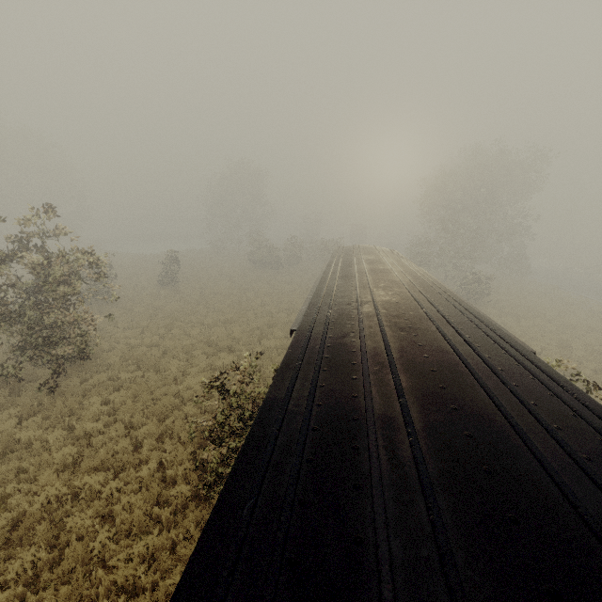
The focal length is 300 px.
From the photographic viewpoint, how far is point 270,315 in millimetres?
21375

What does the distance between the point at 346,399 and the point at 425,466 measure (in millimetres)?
953

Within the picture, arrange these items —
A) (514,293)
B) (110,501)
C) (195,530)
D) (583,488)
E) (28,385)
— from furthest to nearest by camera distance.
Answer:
1. (514,293)
2. (28,385)
3. (110,501)
4. (195,530)
5. (583,488)

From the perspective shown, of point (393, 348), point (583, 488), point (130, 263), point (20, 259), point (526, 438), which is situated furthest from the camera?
point (130, 263)

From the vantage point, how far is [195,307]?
2277 centimetres

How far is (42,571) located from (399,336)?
28.3 ft

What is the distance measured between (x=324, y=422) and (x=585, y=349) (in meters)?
21.7

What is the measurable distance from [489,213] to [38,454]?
109 ft

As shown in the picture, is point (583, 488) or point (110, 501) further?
point (110, 501)

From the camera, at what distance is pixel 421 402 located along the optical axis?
8.82ft

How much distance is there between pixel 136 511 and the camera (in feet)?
22.7

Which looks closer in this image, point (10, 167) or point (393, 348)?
point (393, 348)

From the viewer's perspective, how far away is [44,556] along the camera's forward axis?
620 cm

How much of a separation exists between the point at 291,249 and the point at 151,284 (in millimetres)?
17213

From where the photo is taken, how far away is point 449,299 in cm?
661

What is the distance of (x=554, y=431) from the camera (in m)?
2.41

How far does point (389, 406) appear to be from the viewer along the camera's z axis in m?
2.65

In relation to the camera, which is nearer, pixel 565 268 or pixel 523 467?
pixel 523 467

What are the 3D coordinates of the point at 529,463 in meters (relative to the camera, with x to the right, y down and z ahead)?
(1.56, 1.11, 2.06)

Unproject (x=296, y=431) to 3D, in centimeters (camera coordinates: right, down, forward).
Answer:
(-4, 108, 250)

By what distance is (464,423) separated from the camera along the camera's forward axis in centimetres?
241
